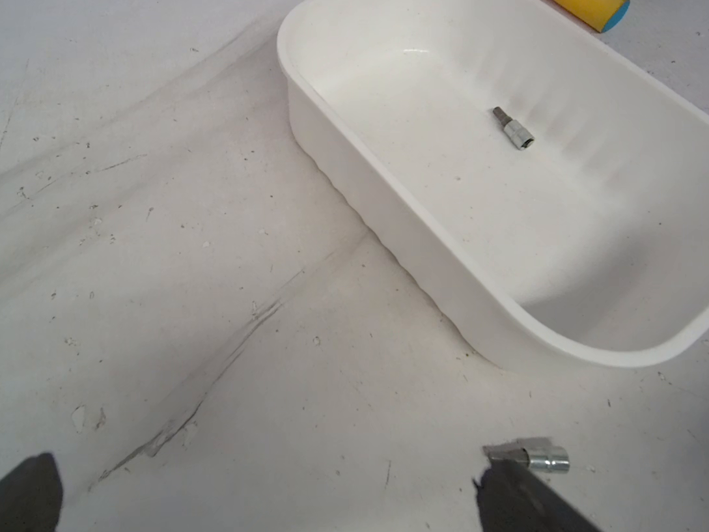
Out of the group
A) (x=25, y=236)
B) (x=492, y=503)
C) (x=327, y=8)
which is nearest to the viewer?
(x=492, y=503)

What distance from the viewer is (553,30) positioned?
0.930 feet

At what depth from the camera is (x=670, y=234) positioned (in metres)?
0.284

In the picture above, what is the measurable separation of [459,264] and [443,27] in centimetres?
20.7

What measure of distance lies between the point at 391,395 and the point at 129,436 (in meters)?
0.130

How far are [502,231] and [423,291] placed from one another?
0.064 metres

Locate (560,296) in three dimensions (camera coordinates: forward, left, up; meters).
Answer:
(0.271, -0.110, -0.015)

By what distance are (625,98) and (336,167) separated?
0.167 metres

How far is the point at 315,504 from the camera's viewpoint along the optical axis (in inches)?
8.09

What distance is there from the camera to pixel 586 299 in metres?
0.273

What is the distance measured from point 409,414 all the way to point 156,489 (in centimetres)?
12.4

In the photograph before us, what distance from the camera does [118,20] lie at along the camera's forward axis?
1.044 feet

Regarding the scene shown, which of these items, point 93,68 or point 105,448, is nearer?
point 105,448

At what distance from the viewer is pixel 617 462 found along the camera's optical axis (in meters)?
0.240

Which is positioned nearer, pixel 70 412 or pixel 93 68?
pixel 70 412

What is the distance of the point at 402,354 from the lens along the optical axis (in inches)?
9.55

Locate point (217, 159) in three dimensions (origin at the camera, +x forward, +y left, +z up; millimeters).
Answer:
(276, 92, 66)

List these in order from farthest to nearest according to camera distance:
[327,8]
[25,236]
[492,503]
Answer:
[327,8], [25,236], [492,503]

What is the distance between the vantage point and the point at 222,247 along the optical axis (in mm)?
250

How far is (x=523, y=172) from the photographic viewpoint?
12.11 inches

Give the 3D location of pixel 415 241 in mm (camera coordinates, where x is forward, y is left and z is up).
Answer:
(224, -27, 12)

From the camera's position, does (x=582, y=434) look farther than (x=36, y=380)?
Yes

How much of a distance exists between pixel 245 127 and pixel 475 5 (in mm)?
174
